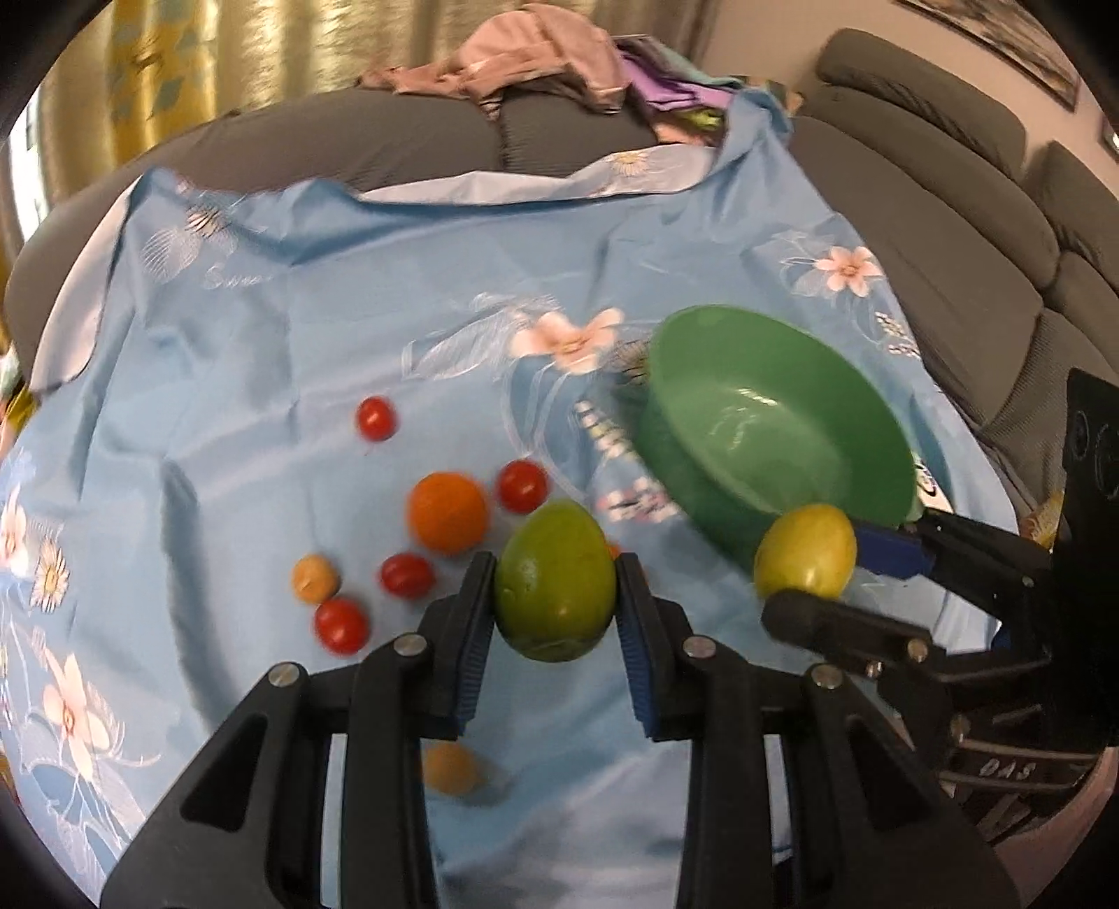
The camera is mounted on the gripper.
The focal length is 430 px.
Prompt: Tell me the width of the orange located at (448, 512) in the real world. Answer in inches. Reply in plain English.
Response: I'd put it at 1.7 inches.

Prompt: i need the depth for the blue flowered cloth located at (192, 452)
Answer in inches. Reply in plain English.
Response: Approximately 8.1 inches.

